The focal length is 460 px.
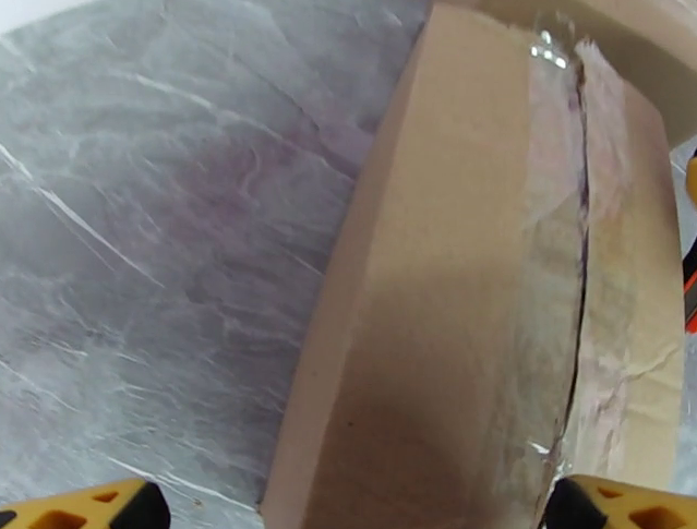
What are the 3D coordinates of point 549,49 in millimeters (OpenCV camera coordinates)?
(85, -93, 166)

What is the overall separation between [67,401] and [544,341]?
0.873 feet

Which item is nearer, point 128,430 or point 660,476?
point 660,476

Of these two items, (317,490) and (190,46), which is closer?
(317,490)

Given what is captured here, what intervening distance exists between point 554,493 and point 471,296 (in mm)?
59

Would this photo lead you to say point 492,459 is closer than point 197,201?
Yes

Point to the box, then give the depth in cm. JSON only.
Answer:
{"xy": [459, 356], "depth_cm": 12.0}

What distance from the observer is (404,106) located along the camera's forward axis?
0.485ft

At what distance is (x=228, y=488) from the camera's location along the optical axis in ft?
0.79

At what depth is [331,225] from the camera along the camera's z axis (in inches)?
12.10

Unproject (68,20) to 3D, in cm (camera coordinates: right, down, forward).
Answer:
(-27.1, -23.7, 32.4)

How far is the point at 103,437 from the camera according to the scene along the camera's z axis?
0.23m

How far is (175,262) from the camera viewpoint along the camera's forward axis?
0.911 feet

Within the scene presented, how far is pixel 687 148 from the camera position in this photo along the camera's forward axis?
439mm

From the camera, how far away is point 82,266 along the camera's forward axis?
26.3 centimetres

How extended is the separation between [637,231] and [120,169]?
1.016 ft

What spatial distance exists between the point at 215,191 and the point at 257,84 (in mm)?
98

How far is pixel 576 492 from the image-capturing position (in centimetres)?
7.7
